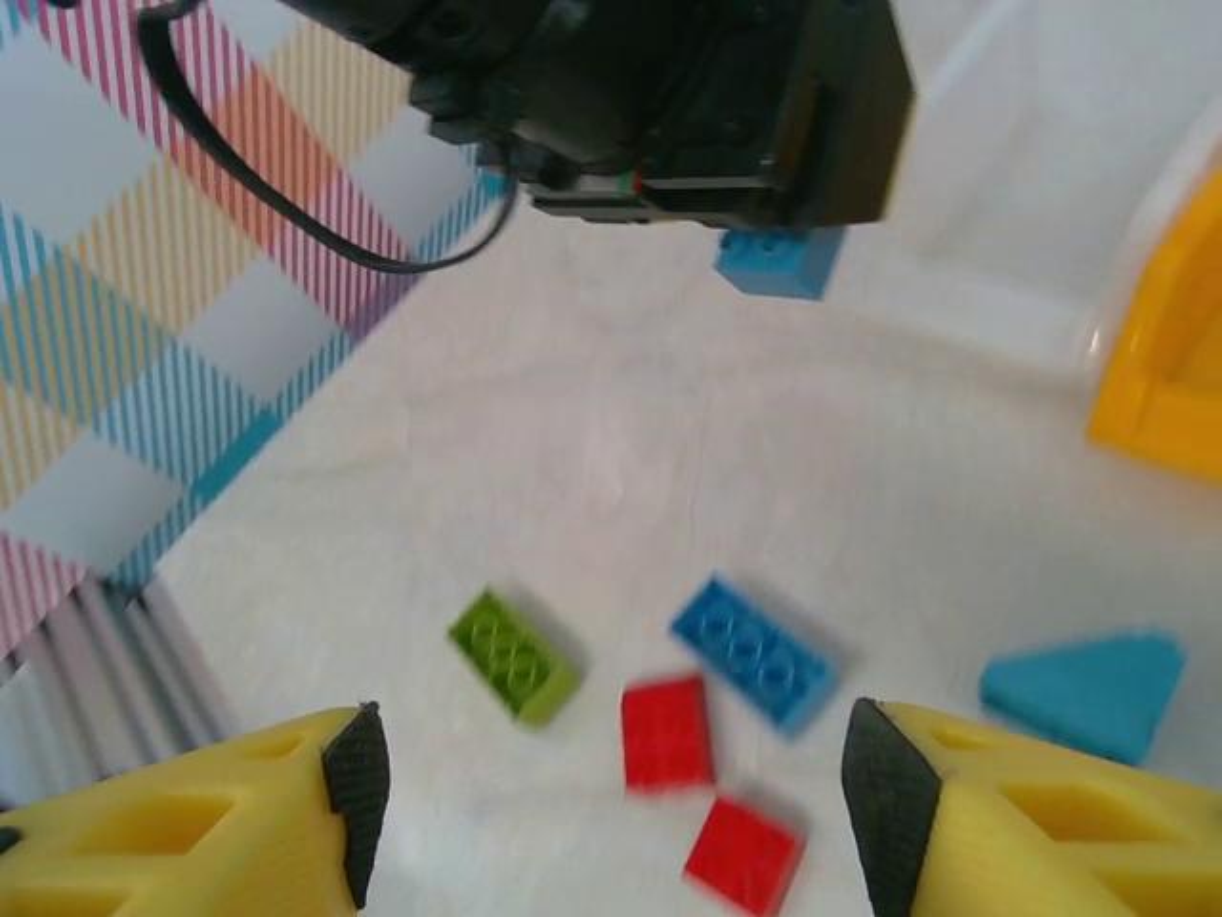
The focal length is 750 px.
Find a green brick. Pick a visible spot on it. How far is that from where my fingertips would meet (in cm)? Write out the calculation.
Where the fingertips would meet: at (614, 744), depth ≈ 9.3 cm
Green brick: at (531, 679), depth ≈ 33.0 cm
Ahead = object depth - fingertip depth = 33.0 - 9.3 = 23.7 cm
Right of the fingertips ≈ -3.2 cm
Down from the fingertips ≈ 6.1 cm
Distance = √(ahead² + right² + down²) = √(23.7² + (-3.2)² + 6.1²) = 24.7 cm
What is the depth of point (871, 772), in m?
0.085
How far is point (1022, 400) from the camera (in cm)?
32.5
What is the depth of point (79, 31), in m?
0.429
